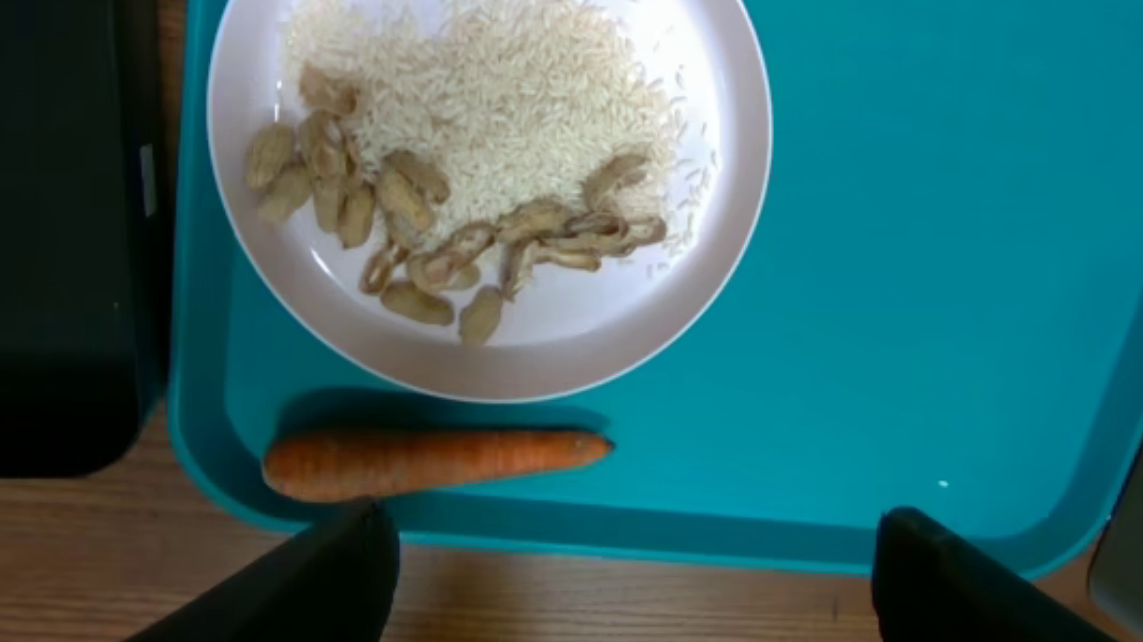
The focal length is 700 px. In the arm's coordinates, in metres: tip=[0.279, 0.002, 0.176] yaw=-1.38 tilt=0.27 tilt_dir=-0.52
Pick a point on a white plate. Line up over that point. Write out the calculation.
White plate: at (589, 325)
Spot straight below the gripper: (554, 265)
Error right in the picture ≈ 0.013 m
Error up in the picture ≈ -0.026 m
Picture right, in the arm's axes = (cos(yaw), sin(yaw)) = (cos(-1.38), sin(-1.38)) = (0.190, -0.982)
Picture up, in the arm's axes = (-sin(yaw), cos(yaw)) = (0.982, 0.190)
Move = error right · picture right + error up · picture up = 0.013 · (0.190, -0.982) + (-0.026) · (0.982, 0.190) = (-0.023, -0.018) m
Target = tip + move = (0.279, 0.002) + (-0.023, -0.018) = (0.256, -0.016) m
Length of the move = √((-0.023)² + (-0.018)²) = 0.029 m
Lined up before the move (within 0.02 m)? 0.029 ≥ 0.02, so no
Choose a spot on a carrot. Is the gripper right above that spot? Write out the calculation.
Carrot: at (327, 467)
Spot straight below the gripper: (554, 265)
Error right in the picture ≈ -0.085 m
Error up in the picture ≈ -0.070 m
Picture right, in the arm's axes = (cos(yaw), sin(yaw)) = (cos(-1.38), sin(-1.38)) = (0.190, -0.982)
Picture up, in the arm's axes = (-sin(yaw), cos(yaw)) = (0.982, 0.190)
Move = error right · picture right + error up · picture up = -0.085 · (0.190, -0.982) + (-0.070) · (0.982, 0.190) = (-0.085, 0.070) m
Target = tip + move = (0.279, 0.002) + (-0.085, 0.070) = (0.194, 0.072) m
Length of the move = √((-0.085)² + 0.070²) = 0.110 m
Lined up (within 0.02 m)? 0.110 ≥ 0.02, so no
